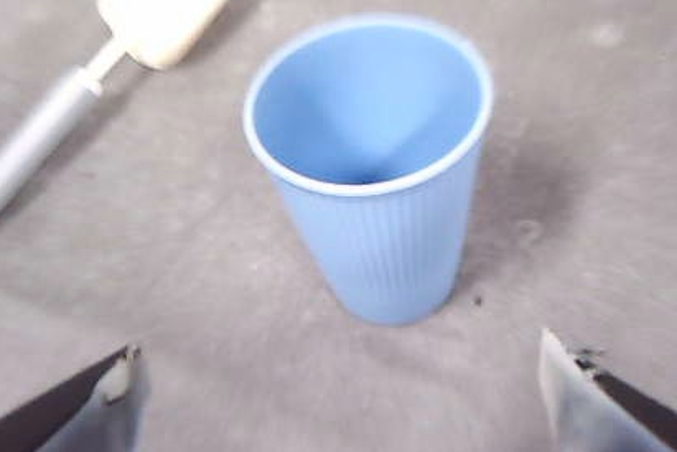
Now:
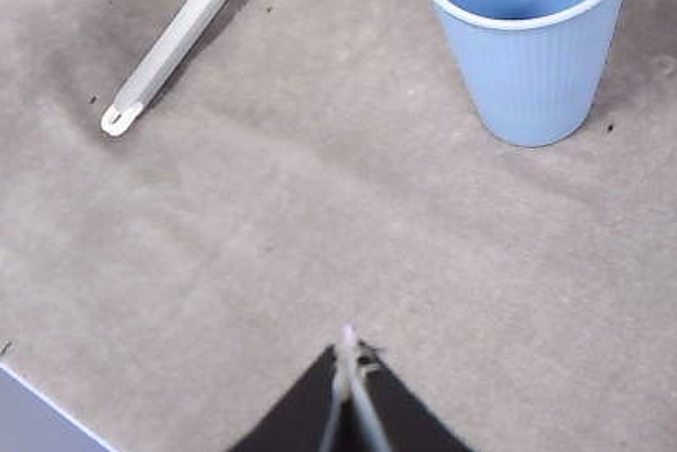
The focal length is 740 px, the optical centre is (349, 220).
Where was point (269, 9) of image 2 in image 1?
[91, 175]
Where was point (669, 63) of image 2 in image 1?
[533, 228]
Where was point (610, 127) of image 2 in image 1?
[478, 301]
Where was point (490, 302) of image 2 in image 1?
out of view
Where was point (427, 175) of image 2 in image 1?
[274, 366]
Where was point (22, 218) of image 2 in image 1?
out of view
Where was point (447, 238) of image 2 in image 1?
[299, 446]
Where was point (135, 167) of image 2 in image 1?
out of view
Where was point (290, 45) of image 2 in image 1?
[114, 215]
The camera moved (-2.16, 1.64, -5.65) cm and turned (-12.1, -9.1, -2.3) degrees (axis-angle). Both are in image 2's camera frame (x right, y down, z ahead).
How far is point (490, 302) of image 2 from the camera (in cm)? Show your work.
In image 1: out of view, so can't triangulate
Estimated depth ~ 33.9 cm
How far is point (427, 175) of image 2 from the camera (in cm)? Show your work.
In image 1: (274, 366)
Lens distortion: small
Corrected for the turn = (274, 366) rotated by (12.1, 9.1, 2.3) degrees = (390, 207)
Parallax in x = 390 - 427 = -37 px
Pixels from centre = 390 - 349 = 41 px
Depth = (focal length * move right - pixels from centre * move ahead) / parallax = (740 * (-2.16) - 41 * (-5.65)) / (-37) = (-1598.4 - (-231.65)) / (-37) = -1366.75 / (-37) = 36.9 cm
